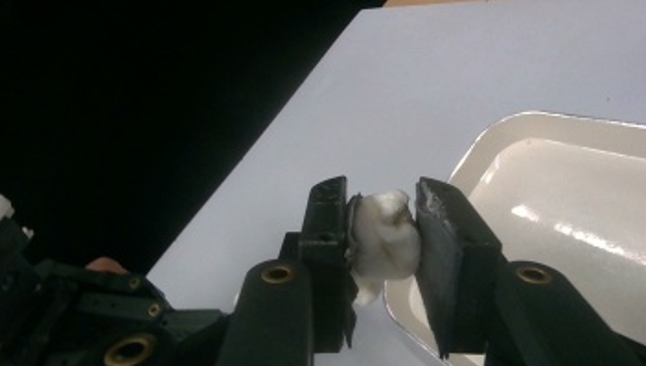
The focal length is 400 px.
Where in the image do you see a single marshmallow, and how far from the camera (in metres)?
[381,238], 0.094 metres

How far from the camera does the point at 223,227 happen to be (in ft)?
1.432

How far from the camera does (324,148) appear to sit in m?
0.395

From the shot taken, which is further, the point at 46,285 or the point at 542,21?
the point at 542,21

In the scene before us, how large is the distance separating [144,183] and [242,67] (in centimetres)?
32.8

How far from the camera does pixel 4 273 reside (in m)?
0.169

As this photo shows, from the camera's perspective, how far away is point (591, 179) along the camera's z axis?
206mm

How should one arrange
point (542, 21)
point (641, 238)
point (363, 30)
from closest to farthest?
1. point (641, 238)
2. point (542, 21)
3. point (363, 30)

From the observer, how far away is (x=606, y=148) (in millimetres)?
208

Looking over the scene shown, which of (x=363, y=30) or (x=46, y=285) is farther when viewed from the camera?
(x=363, y=30)

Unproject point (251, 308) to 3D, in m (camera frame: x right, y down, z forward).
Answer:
(-0.011, 0.020, 0.063)

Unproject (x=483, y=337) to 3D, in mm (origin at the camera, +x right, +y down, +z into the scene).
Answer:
(31, 30, 74)

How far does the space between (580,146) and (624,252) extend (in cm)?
6.8

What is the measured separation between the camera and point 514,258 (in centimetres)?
21.0

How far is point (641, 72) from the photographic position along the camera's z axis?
0.224 meters

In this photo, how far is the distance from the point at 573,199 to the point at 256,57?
0.784 m

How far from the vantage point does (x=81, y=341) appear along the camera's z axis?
18.3cm

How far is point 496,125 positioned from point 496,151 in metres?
0.017
